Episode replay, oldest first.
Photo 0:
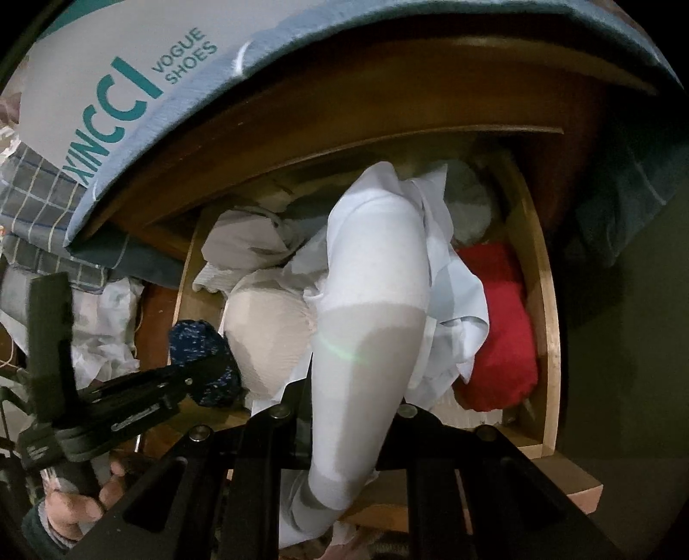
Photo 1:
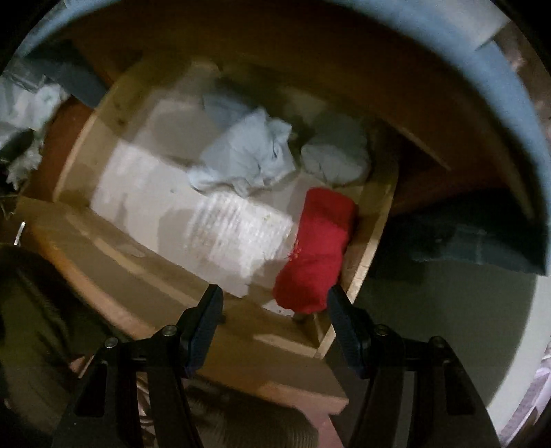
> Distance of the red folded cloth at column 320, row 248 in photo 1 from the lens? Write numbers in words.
Nineteen centimetres.
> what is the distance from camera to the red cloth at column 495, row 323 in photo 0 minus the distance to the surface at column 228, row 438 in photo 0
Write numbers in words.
Nine centimetres.
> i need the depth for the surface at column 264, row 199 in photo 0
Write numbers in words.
Thirty-five centimetres.
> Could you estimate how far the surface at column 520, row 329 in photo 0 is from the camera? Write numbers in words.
Fifteen centimetres.
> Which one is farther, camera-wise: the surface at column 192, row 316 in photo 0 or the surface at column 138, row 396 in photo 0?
The surface at column 192, row 316 in photo 0.
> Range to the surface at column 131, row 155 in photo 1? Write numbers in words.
Twenty-three centimetres.
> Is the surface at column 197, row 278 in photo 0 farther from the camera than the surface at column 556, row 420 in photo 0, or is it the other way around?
The surface at column 197, row 278 in photo 0.
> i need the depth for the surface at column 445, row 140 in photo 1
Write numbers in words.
Nine centimetres.
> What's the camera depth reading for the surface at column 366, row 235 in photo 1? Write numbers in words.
Nineteen centimetres.
